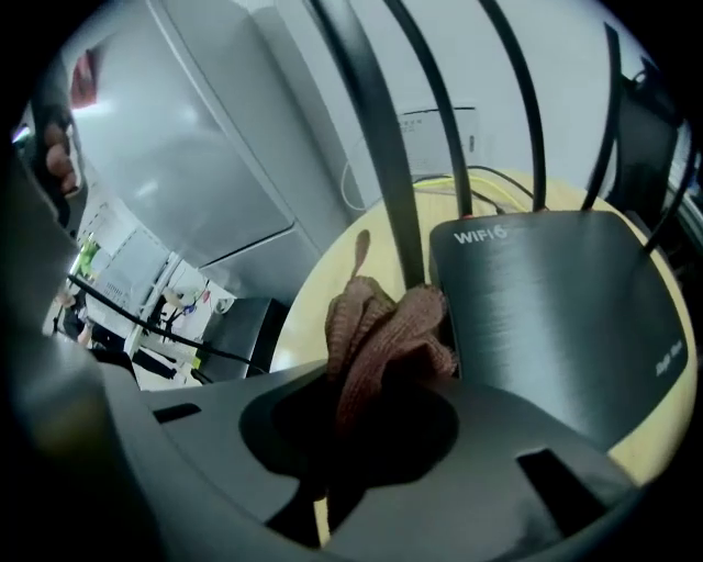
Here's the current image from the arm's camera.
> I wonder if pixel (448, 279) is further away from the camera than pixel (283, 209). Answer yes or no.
No
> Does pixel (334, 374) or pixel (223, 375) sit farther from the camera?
Pixel (223, 375), I'd say.
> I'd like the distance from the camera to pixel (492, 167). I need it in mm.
Maybe 341 mm.
